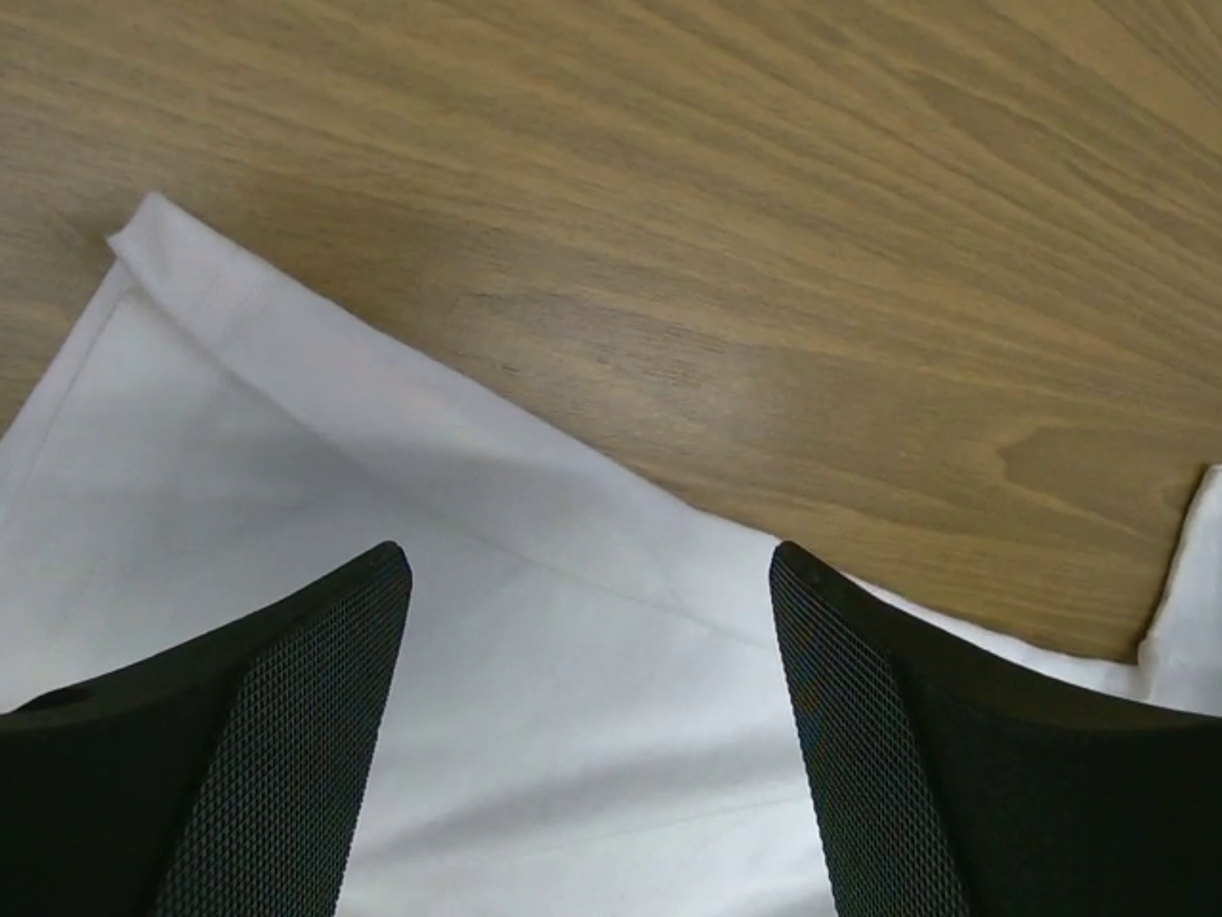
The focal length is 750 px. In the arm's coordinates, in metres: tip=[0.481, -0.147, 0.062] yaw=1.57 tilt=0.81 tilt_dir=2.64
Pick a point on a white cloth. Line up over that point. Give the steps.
White cloth: pixel (587, 749)
Spot straight below the gripper: (517, 517)
Offset right in the picture: about 0.018 m
Offset up in the picture: about -0.069 m
Picture right, in the arm's axes = (cos(yaw), sin(yaw)) = (cos(1.57), sin(1.57)) = (0.001, 1.000)
Picture up, in the arm's axes = (-sin(yaw), cos(yaw)) = (-1.000, 0.001)
Move = offset right * picture right + offset up * picture up = 0.018 * (0.001, 1.000) + (-0.069) * (-1.000, 0.001) = (0.069, 0.018) m
New position = tip + move = (0.481, -0.147) + (0.069, 0.018) = (0.550, -0.129) m
Length of the move = sqrt(0.069^2 + 0.018^2) = 0.071 m
Already lined up (within 0.02 m)? 0.071 >= 0.02, so no
